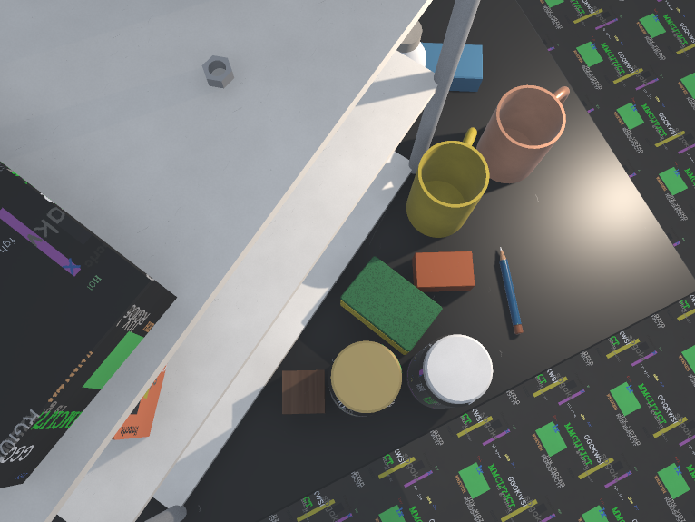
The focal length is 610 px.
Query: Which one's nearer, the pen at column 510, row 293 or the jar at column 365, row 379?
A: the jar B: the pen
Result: A
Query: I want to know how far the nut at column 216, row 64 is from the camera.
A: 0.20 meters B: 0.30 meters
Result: B
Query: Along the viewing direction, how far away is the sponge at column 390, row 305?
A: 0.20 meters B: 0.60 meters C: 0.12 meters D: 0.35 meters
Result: B
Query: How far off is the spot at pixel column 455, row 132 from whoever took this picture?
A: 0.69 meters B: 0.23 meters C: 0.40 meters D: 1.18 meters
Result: A
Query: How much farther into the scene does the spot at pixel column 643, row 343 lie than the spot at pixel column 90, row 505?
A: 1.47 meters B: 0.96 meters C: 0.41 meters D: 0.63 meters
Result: B
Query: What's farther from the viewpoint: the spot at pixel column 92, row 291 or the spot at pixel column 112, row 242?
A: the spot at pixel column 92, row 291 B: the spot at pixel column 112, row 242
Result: B
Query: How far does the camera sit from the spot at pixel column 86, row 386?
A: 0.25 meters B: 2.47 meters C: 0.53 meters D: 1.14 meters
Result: A
